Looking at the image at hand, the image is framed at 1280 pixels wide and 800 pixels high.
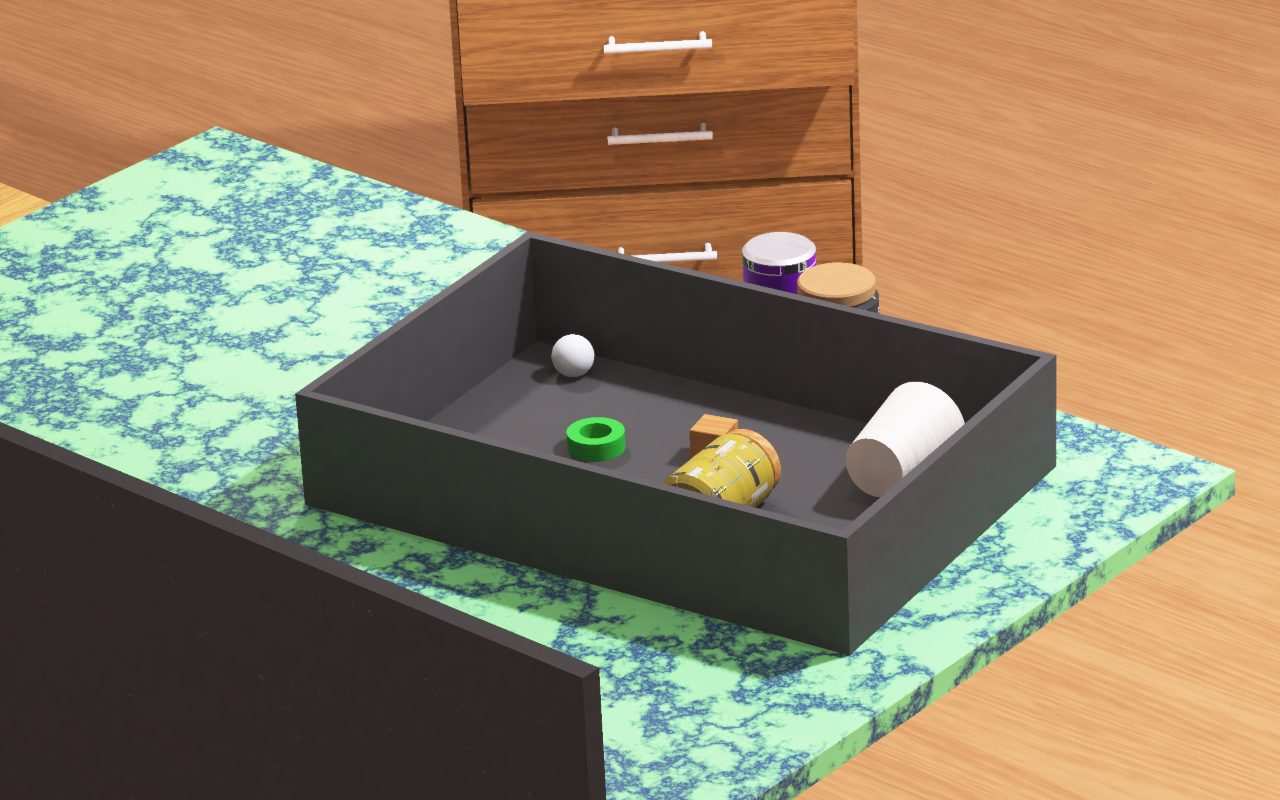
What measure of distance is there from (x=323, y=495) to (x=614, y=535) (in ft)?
1.095

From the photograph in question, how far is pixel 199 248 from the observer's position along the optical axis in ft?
15.712

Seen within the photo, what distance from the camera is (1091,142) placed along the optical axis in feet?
21.525

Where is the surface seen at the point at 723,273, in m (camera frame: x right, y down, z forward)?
(0.107, -0.163, 5.730)

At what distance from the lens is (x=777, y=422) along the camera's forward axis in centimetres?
437.2

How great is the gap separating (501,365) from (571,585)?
451 mm

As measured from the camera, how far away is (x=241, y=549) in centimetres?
376.0

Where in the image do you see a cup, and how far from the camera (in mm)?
(901, 436), 4183 mm

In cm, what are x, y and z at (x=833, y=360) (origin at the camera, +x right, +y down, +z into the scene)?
(18.9, -3.9, 435.3)

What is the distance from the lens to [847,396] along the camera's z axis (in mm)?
4363

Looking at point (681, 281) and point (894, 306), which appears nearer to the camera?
point (681, 281)

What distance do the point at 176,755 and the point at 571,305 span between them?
0.778 metres

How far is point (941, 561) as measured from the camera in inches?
161.38

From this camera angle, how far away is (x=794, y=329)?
4.363 m

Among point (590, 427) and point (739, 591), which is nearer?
point (739, 591)

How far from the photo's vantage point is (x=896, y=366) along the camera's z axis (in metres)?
4.314

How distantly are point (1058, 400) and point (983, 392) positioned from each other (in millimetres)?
1587
